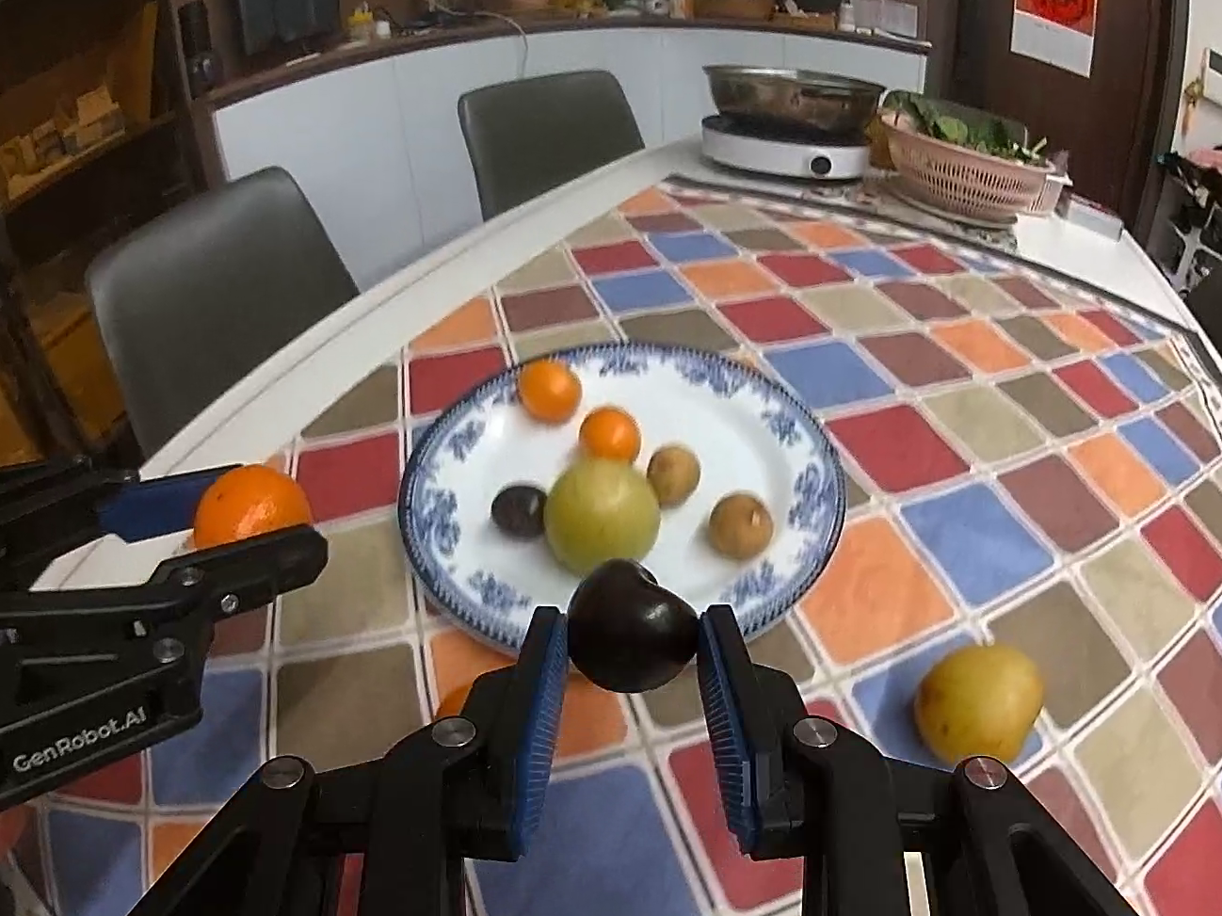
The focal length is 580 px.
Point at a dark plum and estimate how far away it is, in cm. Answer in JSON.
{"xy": [631, 625], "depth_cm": 12.0}
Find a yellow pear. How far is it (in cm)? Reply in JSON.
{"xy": [979, 702], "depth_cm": 15.7}
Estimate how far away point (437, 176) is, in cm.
106.3
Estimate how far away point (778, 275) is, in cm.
47.0
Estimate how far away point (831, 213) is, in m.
0.604
